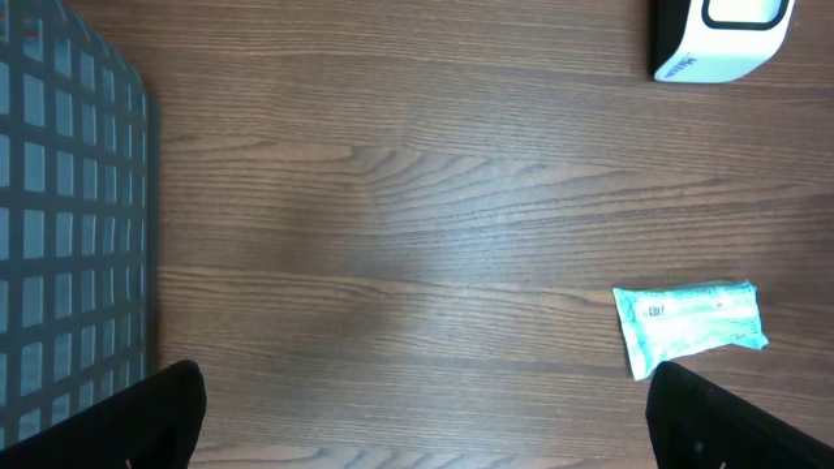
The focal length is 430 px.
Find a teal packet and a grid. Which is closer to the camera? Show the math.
Teal packet: pixel (684, 319), depth: about 40.0 cm
Grid: pixel (73, 98), depth: about 26.0 cm
Compare the depths: 26.0 < 40.0
Answer: grid
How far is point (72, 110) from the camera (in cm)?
25.8
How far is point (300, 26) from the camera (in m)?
0.401
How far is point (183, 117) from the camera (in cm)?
39.5
